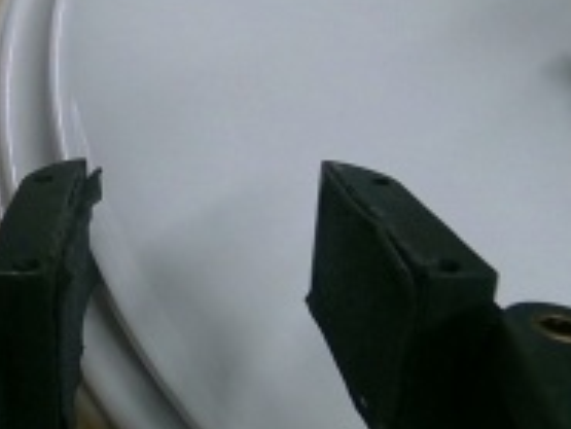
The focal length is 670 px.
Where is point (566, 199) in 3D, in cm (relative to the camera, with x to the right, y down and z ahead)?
(7.3, -0.5, 19.8)

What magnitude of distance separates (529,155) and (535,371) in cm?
14.0

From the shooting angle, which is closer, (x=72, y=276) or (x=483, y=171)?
(x=72, y=276)

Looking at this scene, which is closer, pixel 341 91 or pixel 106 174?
pixel 106 174

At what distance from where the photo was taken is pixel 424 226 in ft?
0.28

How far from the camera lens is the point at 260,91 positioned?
162 millimetres

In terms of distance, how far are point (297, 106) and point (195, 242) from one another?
59 mm

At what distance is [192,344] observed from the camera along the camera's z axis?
0.338ft

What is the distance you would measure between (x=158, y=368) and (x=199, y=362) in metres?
0.01

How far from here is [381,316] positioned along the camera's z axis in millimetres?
83

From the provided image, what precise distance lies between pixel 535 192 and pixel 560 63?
4.8 cm

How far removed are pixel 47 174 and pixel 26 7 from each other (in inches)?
1.82

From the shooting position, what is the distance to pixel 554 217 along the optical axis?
194 millimetres

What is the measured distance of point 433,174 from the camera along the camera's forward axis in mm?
182

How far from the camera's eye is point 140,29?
0.14 metres

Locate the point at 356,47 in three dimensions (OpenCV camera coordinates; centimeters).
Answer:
(1.8, -4.5, 18.4)

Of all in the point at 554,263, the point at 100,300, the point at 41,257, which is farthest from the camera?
the point at 554,263

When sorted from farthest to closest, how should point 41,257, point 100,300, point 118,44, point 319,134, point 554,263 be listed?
point 554,263 → point 319,134 → point 118,44 → point 100,300 → point 41,257

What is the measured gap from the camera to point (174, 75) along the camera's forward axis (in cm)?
14.1

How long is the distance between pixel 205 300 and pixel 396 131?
0.09 meters

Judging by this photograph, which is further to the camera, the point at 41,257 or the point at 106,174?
the point at 106,174

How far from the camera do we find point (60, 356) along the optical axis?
0.07m

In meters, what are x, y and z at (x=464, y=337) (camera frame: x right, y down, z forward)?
(0.019, 0.013, 0.078)
